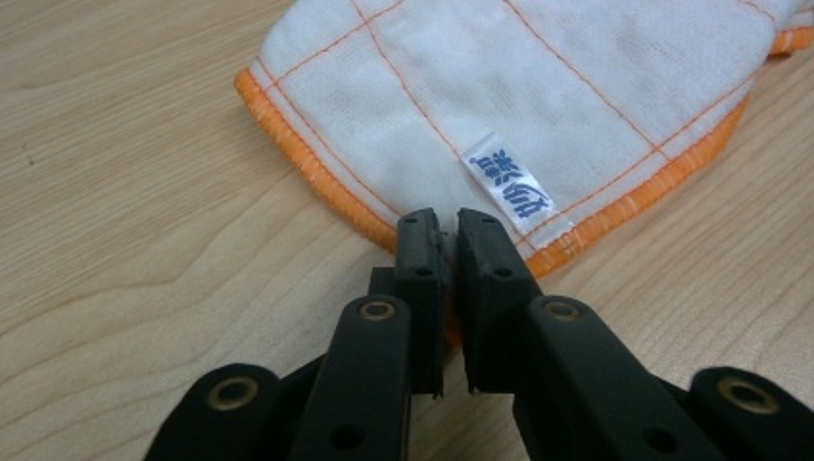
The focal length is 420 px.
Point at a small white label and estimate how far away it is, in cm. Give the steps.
Position in the image: (509, 183)
Edge pixels: (476, 143), (540, 222)
Size in the image = √((540 − 476)² + (222 − 143)²) = 102 px
Real size ≈ 2.7 cm
Distance from the camera = focal length × real size ÷ size in the image = 420 × 2.7 ÷ 102 = 11.1 cm
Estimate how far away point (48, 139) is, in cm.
14.6
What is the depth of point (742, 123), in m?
0.13
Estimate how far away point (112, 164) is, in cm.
13.9
